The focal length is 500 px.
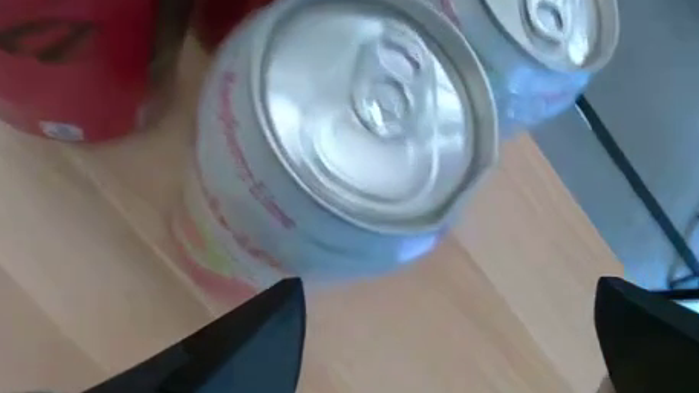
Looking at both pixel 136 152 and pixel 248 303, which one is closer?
pixel 248 303

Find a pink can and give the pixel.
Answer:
[351, 139]

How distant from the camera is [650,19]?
71.30 inches

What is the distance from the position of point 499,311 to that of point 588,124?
146.4 centimetres

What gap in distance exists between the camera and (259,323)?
82 mm

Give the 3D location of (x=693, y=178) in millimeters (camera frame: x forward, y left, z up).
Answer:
(1675, -1252, 69)

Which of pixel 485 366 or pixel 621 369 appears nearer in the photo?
pixel 621 369

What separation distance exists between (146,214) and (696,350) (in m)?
0.214

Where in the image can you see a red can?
[60, 38]

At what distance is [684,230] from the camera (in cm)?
158.6

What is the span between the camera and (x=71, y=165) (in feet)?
0.731

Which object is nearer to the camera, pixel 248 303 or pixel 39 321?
pixel 248 303

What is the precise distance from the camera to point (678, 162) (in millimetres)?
1661

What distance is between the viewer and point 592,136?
1536mm

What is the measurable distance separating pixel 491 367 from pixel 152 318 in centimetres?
17.8

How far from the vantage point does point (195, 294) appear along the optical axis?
0.744ft

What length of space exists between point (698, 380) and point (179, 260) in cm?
20.5

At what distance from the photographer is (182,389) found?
0.063 meters

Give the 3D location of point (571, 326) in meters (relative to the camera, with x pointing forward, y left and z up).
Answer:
(0.296, -0.140, -0.082)
